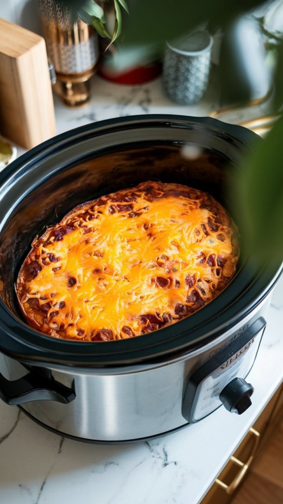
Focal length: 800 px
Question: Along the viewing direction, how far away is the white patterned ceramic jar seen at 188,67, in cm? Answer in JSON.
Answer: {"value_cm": 120.9}

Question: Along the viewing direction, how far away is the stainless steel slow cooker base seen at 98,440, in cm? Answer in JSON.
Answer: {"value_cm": 91.4}

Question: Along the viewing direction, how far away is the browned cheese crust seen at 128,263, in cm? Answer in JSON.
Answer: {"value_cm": 93.3}

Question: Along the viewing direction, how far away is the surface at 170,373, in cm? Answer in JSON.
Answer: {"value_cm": 81.7}

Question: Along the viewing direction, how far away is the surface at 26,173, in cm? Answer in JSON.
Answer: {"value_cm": 91.7}

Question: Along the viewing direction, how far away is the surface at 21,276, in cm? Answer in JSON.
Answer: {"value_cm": 94.6}

